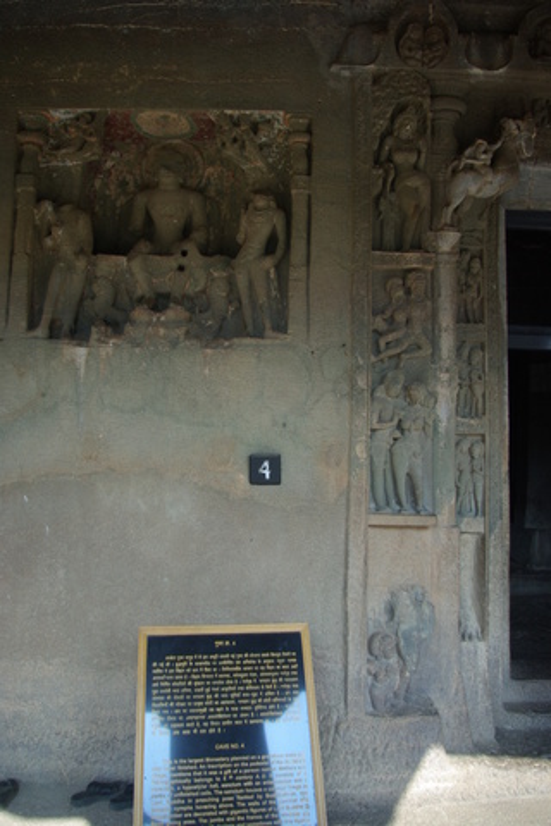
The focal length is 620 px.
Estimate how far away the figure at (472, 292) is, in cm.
358.1
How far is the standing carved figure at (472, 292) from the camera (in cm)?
358.1
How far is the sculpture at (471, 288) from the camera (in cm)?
358.1
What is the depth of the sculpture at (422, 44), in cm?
356.2
